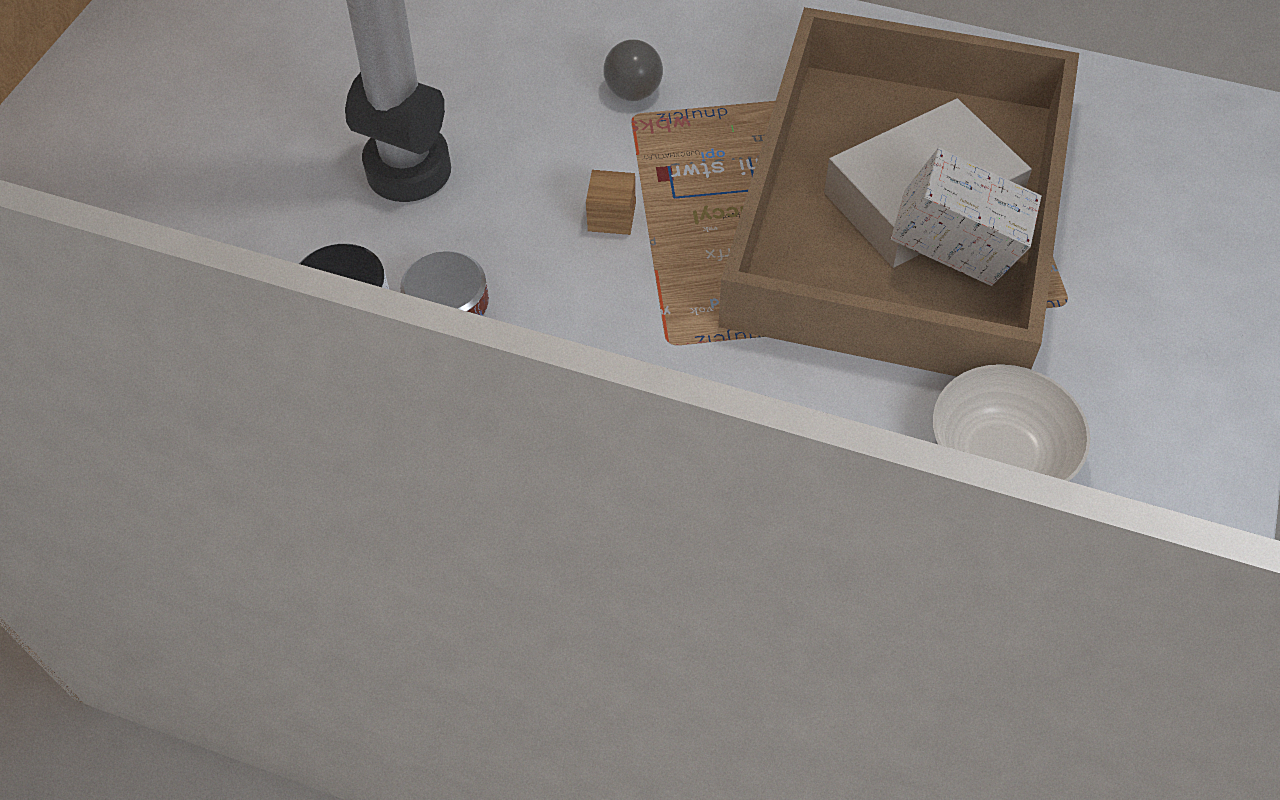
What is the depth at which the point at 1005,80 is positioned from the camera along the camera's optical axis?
1.47 meters

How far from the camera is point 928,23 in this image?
1.57 metres

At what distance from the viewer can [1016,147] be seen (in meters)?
1.45

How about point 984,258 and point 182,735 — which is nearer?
point 984,258

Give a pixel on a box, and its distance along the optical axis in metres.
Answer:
[966, 217], 1.252 metres

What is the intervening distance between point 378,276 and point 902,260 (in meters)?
0.57

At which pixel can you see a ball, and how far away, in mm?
[633,70], 1456 mm

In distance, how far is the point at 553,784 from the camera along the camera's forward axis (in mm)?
1515

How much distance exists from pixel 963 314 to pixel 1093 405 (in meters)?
0.15

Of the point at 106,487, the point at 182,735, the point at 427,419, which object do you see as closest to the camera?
the point at 427,419

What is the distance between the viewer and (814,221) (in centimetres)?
139.9

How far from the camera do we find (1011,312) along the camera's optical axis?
1329 mm

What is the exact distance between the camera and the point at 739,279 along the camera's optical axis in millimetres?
1265

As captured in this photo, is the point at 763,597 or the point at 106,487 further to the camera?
the point at 106,487

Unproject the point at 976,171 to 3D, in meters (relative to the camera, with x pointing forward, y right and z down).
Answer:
(1.280, 0.323, -0.219)

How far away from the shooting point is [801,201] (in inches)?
55.71

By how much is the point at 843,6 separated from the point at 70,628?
1.24m

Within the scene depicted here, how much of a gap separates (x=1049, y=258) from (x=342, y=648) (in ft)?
2.65

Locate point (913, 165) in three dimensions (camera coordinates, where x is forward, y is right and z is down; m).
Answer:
(1.369, 0.280, -0.240)
